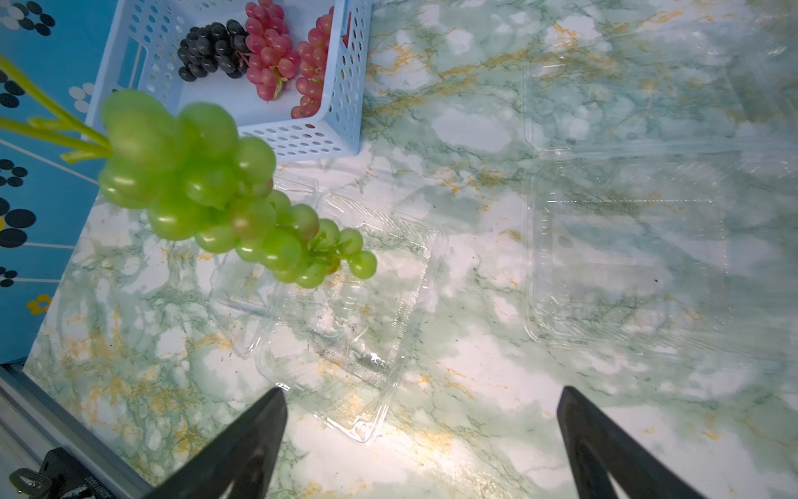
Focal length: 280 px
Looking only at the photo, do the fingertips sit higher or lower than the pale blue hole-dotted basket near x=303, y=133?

lower

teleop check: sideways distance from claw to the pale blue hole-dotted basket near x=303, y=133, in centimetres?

left: 11.1 centimetres

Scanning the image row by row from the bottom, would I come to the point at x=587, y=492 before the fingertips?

yes

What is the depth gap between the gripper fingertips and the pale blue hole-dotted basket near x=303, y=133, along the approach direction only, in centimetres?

22.5 centimetres

